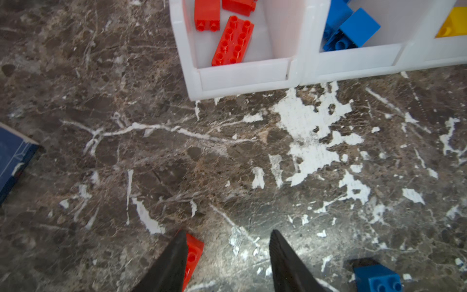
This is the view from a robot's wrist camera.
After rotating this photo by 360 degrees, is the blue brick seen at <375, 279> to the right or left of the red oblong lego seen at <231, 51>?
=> Right
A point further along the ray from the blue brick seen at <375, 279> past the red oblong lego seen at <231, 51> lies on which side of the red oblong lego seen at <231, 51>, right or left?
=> Left
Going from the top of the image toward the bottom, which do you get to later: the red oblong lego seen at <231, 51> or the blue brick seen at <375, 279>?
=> The blue brick
